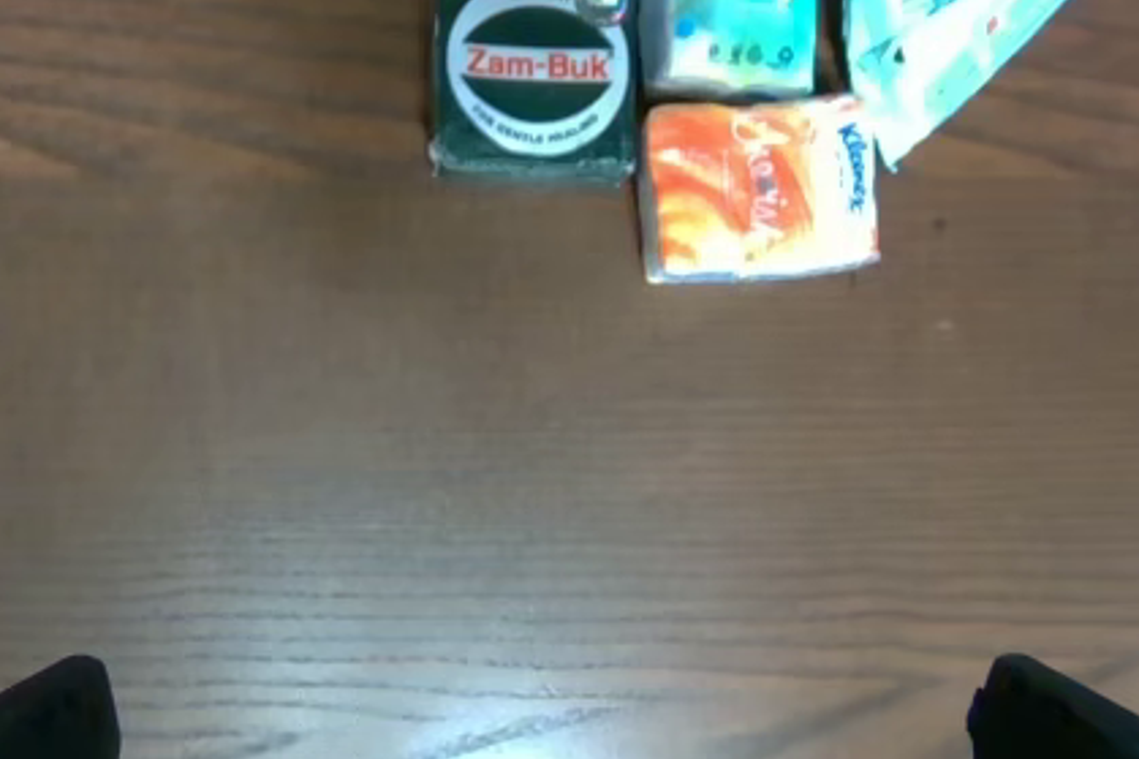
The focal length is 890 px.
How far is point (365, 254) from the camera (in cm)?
28.8
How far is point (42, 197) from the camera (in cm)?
27.5
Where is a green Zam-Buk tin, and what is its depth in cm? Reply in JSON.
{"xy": [536, 58], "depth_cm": 26.9}
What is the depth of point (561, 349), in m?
0.297
